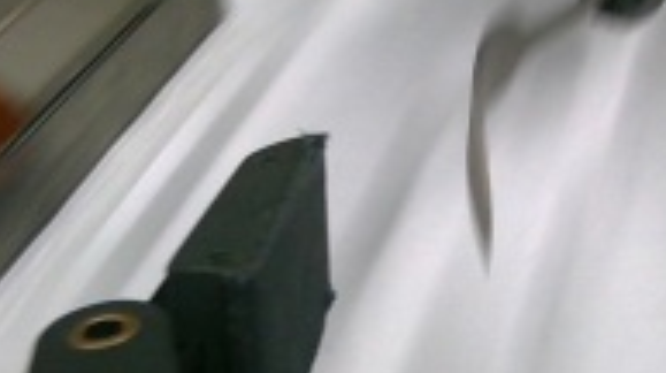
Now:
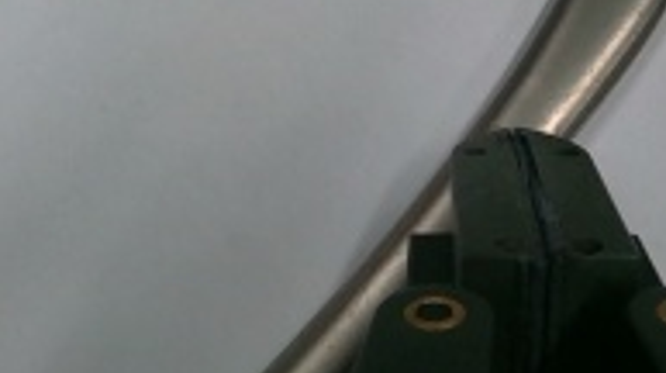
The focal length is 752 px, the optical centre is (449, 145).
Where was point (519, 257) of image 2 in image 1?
on the gripper
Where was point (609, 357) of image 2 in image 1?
on the gripper
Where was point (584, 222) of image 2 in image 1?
on the gripper
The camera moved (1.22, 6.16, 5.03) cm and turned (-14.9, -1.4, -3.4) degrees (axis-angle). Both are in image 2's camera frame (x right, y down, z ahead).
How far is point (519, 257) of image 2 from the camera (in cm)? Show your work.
Same point in image 1: it moves with the camera, so can't triangulate
Depth ≈ 7.6 cm
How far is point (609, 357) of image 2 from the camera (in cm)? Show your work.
Same point in image 1: it moves with the camera, so can't triangulate
Depth ≈ 7.5 cm
